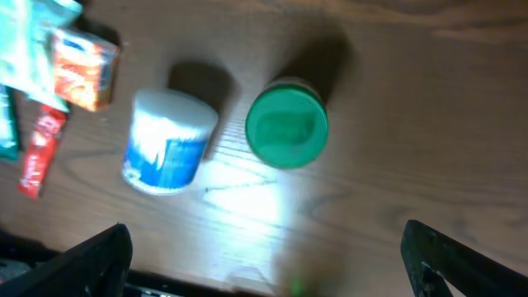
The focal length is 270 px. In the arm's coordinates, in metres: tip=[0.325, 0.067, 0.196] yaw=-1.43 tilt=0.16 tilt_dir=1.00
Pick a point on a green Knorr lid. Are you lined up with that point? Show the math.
Green Knorr lid: pixel (286, 120)
Going straight down, the gripper lands at: (281, 141)
Error right in the picture ≈ 0.004 m
Error up in the picture ≈ 0.017 m
Picture right, in the arm's axes = (cos(yaw), sin(yaw)) = (cos(-1.43), sin(-1.43)) = (0.140, -0.990)
Picture up, in the arm's axes = (-sin(yaw), cos(yaw)) = (0.990, 0.140)
Move = error right × picture right + error up × picture up = 0.004 × (0.140, -0.990) + 0.017 × (0.990, 0.140) = (0.017, -0.002) m
Target = tip + move = (0.325, 0.067) + (0.017, -0.002) = (0.342, 0.065) m
Distance to move = √(0.017² + (-0.002)²) = 0.017 m
Lined up (within 0.02 m)? 0.017 < 0.02, so yes
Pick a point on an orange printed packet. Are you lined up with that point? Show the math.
Orange printed packet: pixel (85, 54)
Going straight down, the gripper lands at: (281, 141)
Error right in the picture ≈ -0.202 m
Error up in the picture ≈ 0.067 m
Picture right, in the arm's axes = (cos(yaw), sin(yaw)) = (cos(-1.43), sin(-1.43)) = (0.140, -0.990)
Picture up, in the arm's axes = (-sin(yaw), cos(yaw)) = (0.990, 0.140)
Move = error right × picture right + error up × picture up = -0.202 × (0.140, -0.990) + 0.067 × (0.990, 0.140) = (0.038, 0.209) m
Target = tip + move = (0.325, 0.067) + (0.038, 0.209) = (0.363, 0.276) m
Distance to move = √(0.038² + 0.209²) = 0.212 m
Lined up (within 0.02 m)? 0.212 ≥ 0.02, so no
